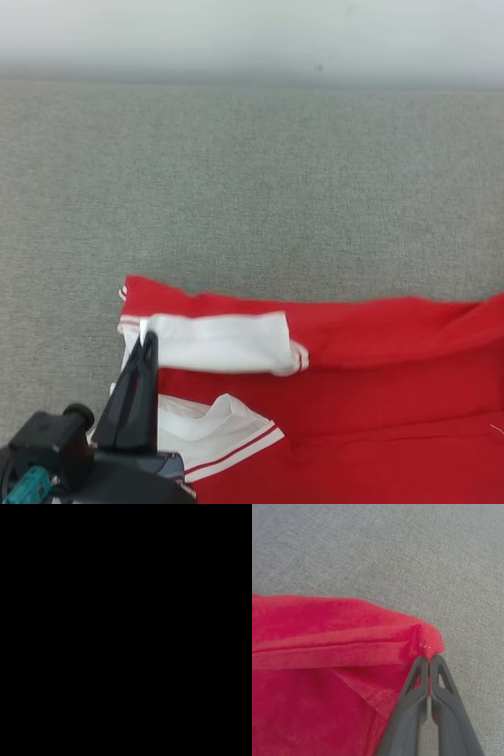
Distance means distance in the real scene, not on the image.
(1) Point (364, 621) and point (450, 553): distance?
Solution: A string stretched from point (364, 621) to point (450, 553) would measure 10.8 cm.
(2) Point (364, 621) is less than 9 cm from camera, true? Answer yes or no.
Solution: no
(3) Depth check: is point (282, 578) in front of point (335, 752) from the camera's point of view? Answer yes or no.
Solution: no
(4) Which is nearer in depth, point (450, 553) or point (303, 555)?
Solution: Of point (450, 553) and point (303, 555), the shallower in depth is point (303, 555).
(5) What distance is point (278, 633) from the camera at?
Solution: The distance between the lens and point (278, 633) is 13.9 cm.
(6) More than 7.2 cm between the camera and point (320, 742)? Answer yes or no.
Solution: yes
